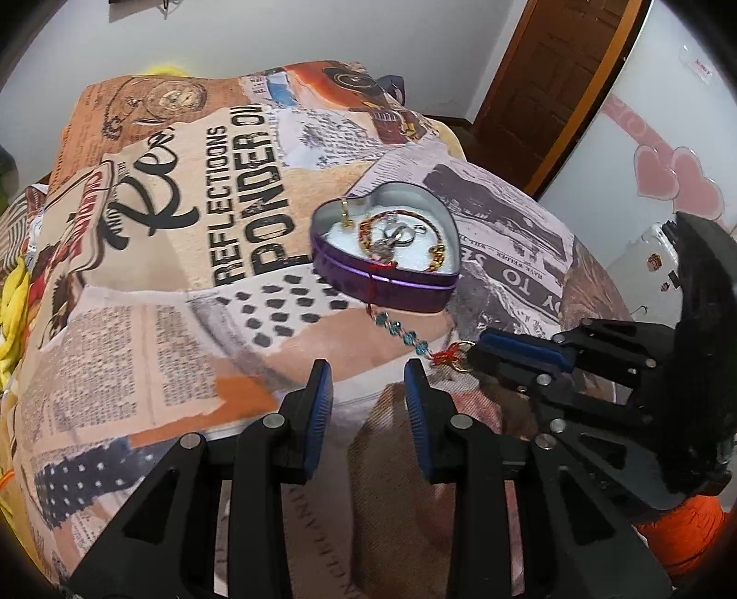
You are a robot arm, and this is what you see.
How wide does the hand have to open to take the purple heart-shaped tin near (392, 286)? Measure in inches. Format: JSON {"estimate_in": 3.7}
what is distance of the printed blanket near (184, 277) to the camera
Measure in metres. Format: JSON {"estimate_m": 0.164}
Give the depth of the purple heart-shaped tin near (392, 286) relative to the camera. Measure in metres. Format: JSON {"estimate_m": 0.164}
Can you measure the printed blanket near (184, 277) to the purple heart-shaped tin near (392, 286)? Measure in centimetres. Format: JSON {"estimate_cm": 13.9}
